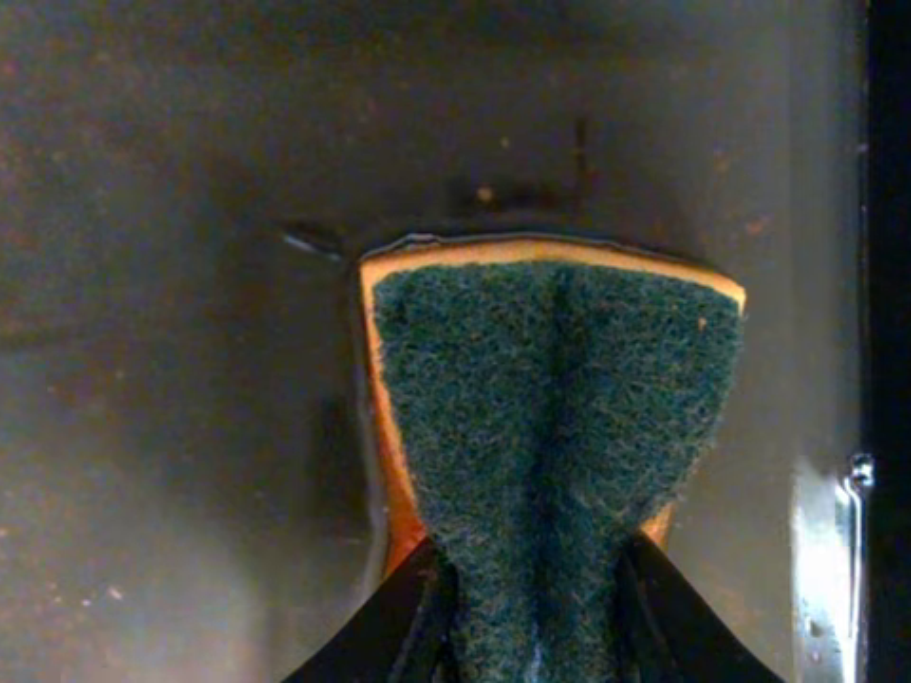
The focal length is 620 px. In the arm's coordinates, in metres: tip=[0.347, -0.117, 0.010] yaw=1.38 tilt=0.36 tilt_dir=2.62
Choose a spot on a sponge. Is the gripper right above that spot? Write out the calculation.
Sponge: at (560, 397)
Going straight down, the gripper lands at: (531, 560)
Offset right in the picture ≈ 0.004 m
Offset up in the picture ≈ 0.026 m
Picture right, in the arm's axes = (cos(yaw), sin(yaw)) = (cos(1.38), sin(1.38)) = (0.190, 0.982)
Picture up, in the arm's axes = (-sin(yaw), cos(yaw)) = (-0.982, 0.190)
Move = offset right * picture right + offset up * picture up = 0.004 * (0.190, 0.982) + 0.026 * (-0.982, 0.190) = (-0.025, 0.009) m
Goal = tip + move = (0.347, -0.117) + (-0.025, 0.009) = (0.322, -0.108) m
Distance to move = sqrt((-0.025)^2 + 0.009^2) = 0.027 m
Lined up (within 0.02 m)? 0.027 >= 0.02, so no
